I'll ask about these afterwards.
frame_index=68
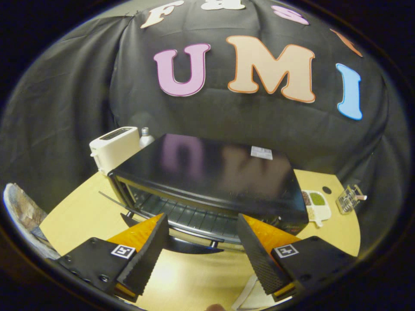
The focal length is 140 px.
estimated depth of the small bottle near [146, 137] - 46.4 centimeters
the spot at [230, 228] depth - 28.4 centimeters
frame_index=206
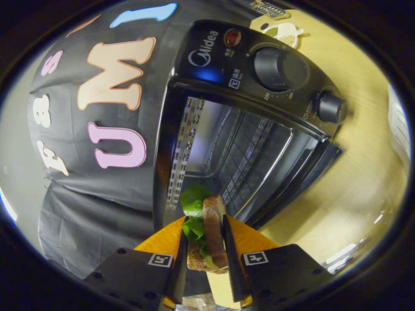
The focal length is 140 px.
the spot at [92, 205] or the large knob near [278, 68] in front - the large knob near [278, 68]
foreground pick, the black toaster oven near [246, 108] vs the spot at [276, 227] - the black toaster oven near [246, 108]
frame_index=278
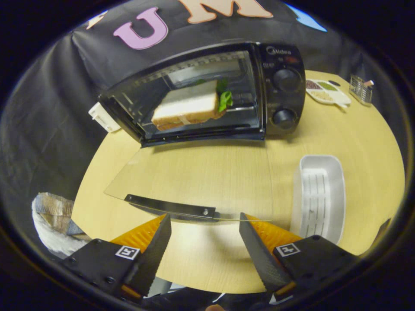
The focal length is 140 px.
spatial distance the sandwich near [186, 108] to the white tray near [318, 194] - 27.1 centimeters
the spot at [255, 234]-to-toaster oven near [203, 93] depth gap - 14.4 centimeters
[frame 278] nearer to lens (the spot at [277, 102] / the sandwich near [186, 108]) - the spot at [277, 102]
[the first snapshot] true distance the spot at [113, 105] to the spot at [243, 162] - 87.6 centimeters
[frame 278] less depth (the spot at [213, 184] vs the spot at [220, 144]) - the spot at [213, 184]
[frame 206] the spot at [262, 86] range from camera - 7.1 centimeters
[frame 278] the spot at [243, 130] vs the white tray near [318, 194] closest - the white tray near [318, 194]
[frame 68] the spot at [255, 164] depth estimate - 25.5 centimeters
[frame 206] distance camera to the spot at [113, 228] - 64.4 centimeters
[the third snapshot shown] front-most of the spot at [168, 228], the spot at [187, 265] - the spot at [168, 228]
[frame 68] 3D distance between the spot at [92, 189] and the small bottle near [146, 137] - 32.1 centimeters
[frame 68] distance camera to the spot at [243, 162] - 26.2 centimeters
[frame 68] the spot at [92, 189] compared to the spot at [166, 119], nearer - the spot at [92, 189]
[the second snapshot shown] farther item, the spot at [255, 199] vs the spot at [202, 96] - the spot at [255, 199]
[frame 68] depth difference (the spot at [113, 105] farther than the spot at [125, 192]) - 45.4 centimeters
